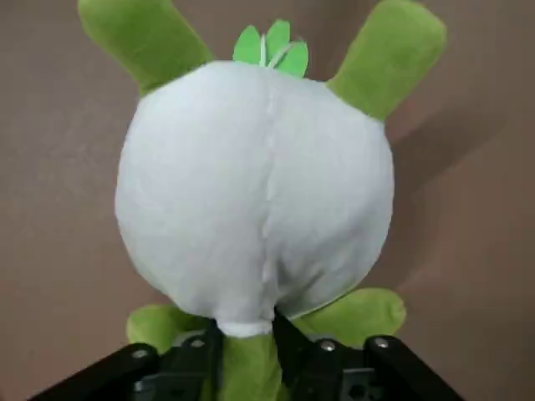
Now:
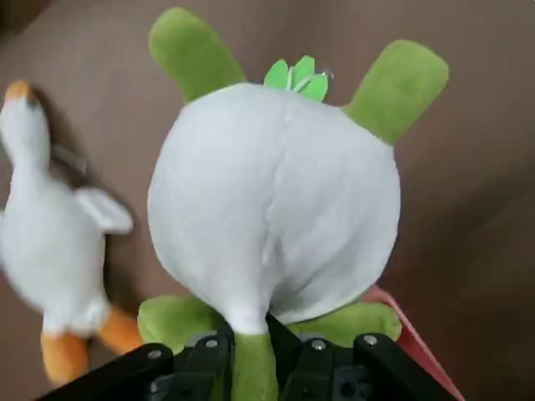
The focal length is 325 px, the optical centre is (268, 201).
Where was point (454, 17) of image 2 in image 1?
out of view
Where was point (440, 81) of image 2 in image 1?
moved
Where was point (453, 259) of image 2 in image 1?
out of view
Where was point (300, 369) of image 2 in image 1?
on the gripper
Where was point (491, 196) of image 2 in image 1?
out of view
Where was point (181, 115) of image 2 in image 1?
moved
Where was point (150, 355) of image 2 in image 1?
on the gripper
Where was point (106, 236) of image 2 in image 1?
out of view
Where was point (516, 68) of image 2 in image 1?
out of view
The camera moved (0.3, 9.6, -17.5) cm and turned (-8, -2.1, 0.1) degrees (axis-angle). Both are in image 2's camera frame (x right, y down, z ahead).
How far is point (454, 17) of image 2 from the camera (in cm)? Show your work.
Match in image 1: out of view, so can't triangulate
Depth ≈ 35.3 cm
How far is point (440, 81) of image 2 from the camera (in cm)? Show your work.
Match in image 1: it moved, so can't triangulate
Depth ≈ 12.7 cm
